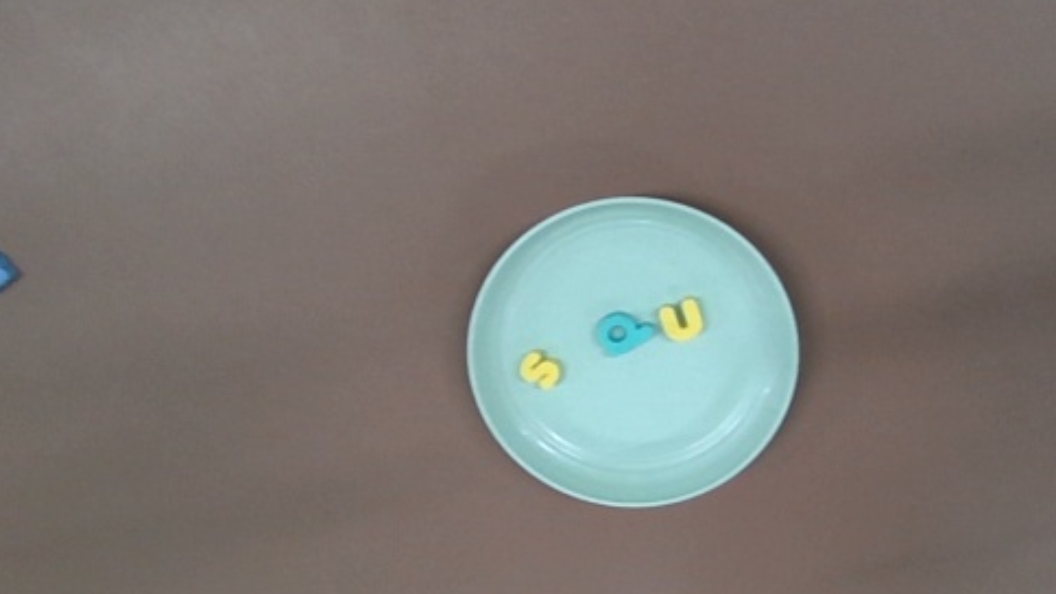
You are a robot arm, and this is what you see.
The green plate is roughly 19.9 centimeters across.
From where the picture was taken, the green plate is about 54.9 centimeters away.
